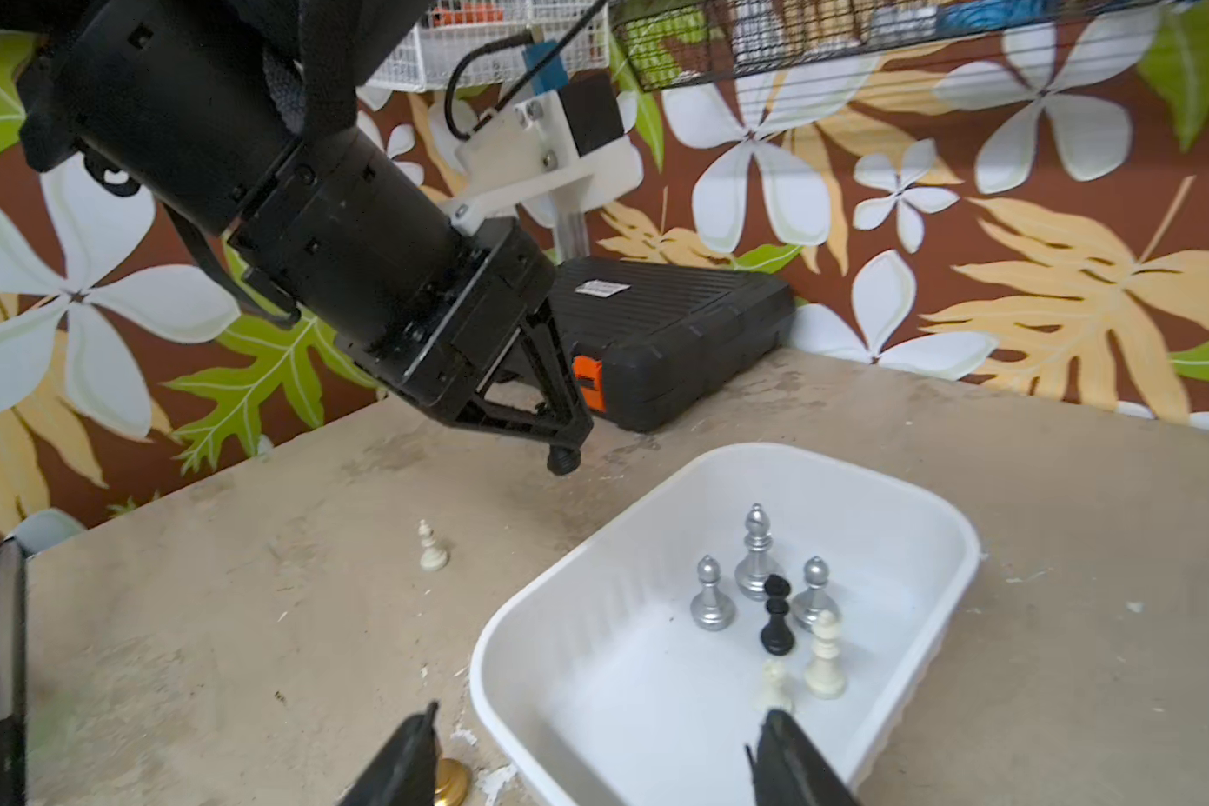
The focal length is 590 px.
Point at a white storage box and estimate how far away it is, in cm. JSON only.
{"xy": [615, 696], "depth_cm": 31.6}
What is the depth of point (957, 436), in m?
0.481
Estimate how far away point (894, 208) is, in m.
0.586
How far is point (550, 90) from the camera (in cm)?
23.3
